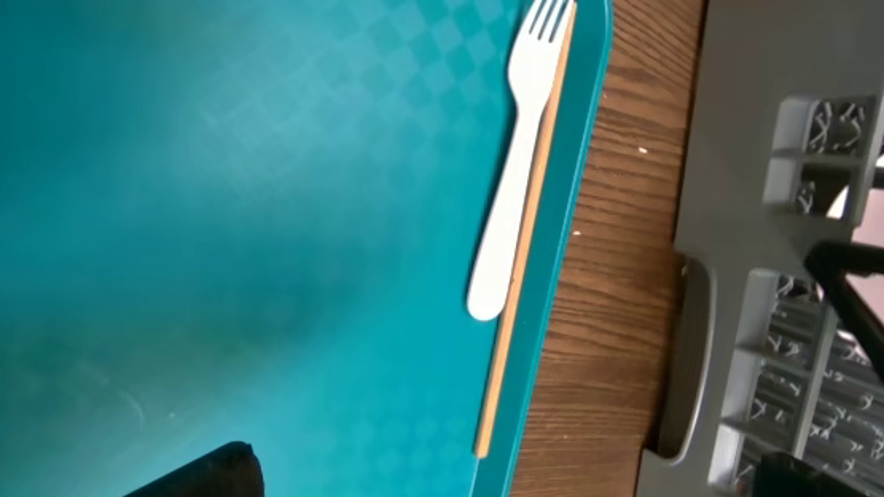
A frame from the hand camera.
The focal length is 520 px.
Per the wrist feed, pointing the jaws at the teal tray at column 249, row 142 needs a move up.
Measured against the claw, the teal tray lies left.
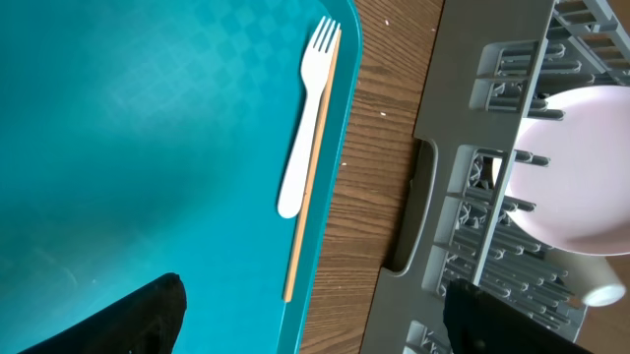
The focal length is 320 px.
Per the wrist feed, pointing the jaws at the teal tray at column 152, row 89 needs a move up.
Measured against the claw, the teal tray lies left.
